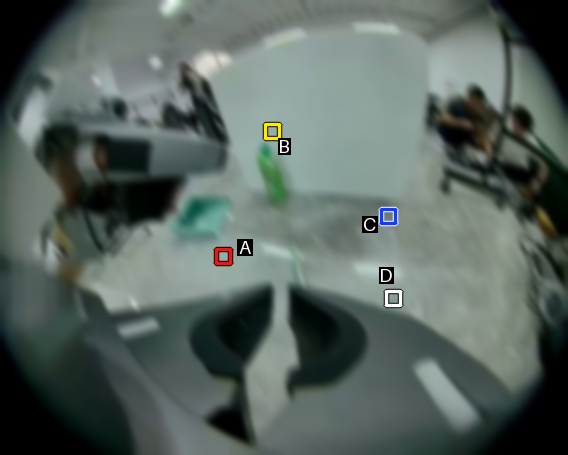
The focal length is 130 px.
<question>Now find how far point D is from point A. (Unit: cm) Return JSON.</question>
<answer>{"value_cm": 53.3}</answer>
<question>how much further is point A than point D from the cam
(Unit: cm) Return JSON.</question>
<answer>{"value_cm": 21.0}</answer>
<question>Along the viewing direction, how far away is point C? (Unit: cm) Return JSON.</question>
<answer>{"value_cm": 39.6}</answer>
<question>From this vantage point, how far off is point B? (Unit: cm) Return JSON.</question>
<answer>{"value_cm": 43.4}</answer>
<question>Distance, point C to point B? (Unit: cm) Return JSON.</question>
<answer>{"value_cm": 50.7}</answer>
